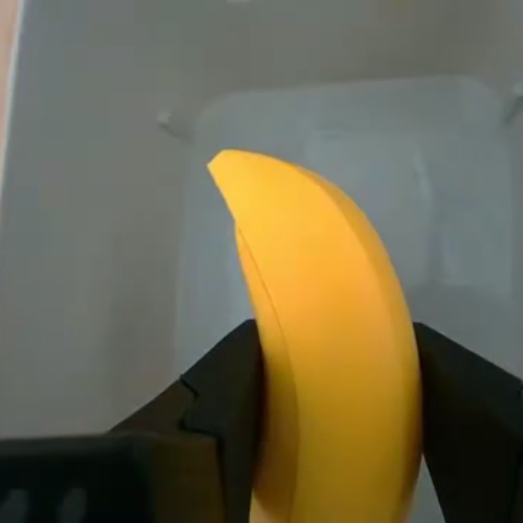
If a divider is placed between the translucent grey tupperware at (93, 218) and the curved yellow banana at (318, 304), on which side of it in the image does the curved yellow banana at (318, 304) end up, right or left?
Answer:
Right
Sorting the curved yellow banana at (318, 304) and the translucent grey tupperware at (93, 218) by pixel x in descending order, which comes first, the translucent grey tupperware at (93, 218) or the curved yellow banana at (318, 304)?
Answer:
The curved yellow banana
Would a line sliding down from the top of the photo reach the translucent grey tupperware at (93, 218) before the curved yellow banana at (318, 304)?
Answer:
Yes
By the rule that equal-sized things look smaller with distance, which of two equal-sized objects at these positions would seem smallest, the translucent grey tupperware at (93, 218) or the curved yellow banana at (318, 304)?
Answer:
The translucent grey tupperware
